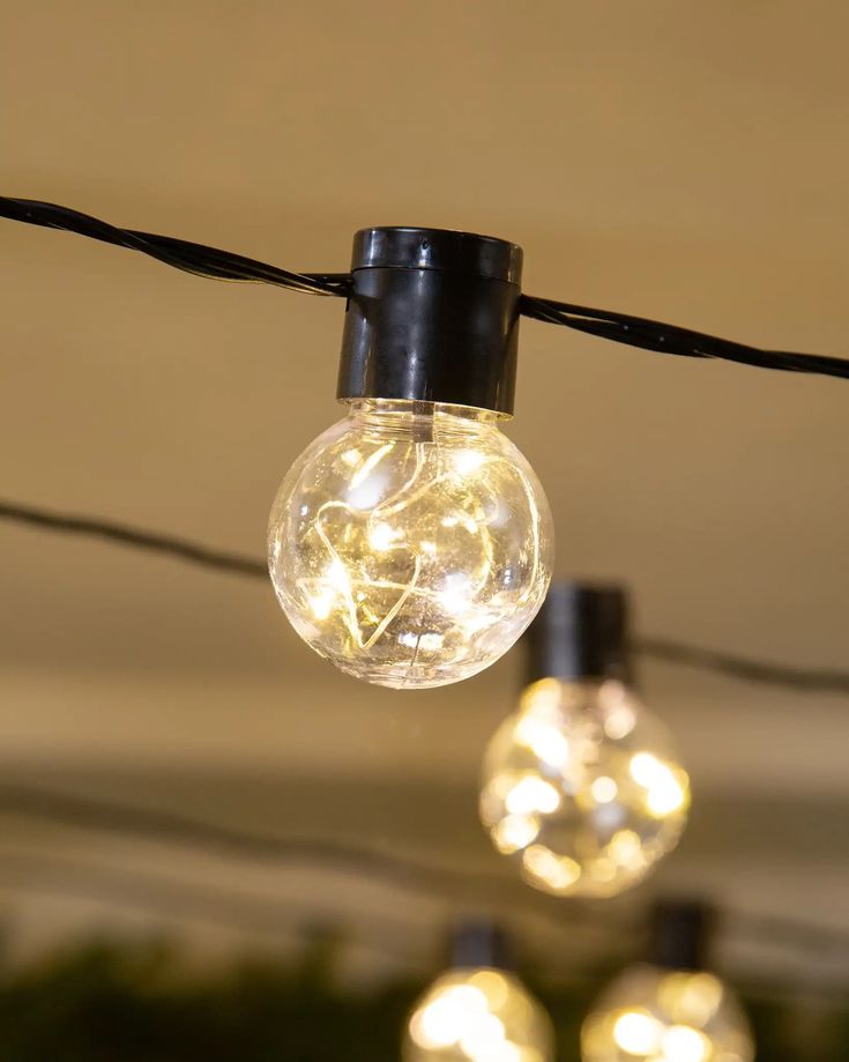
**How broad is the clear glass globe near <411, 543>? Use cm. Roughly is fine. Just the number.**
5

**At what distance from the camera does the black plastic cap near <431, 318> appear? Use cm. Roughly is fine. Just the number.**
40

